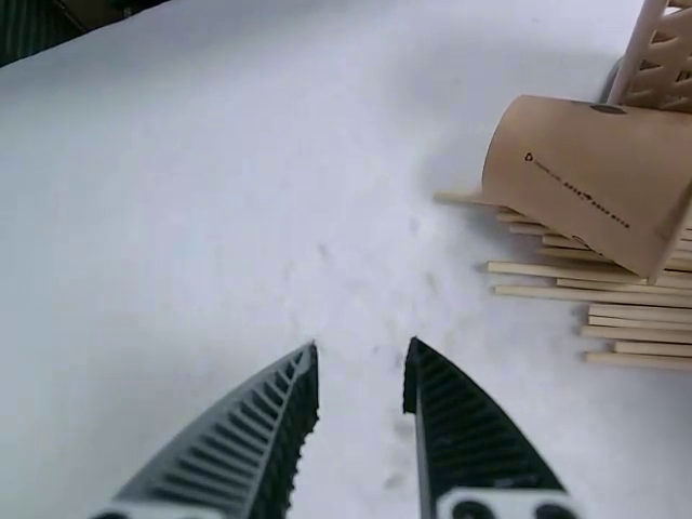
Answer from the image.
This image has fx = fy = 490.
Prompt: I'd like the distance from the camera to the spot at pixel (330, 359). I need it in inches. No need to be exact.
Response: 10 in.

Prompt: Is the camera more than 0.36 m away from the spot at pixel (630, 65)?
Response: No.

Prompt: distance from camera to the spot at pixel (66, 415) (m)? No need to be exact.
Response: 0.26 m.

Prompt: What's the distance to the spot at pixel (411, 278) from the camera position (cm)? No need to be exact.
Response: 25 cm.

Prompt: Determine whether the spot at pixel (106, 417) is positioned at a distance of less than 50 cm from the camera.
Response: Yes.

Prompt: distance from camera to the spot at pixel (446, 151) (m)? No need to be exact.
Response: 0.26 m.

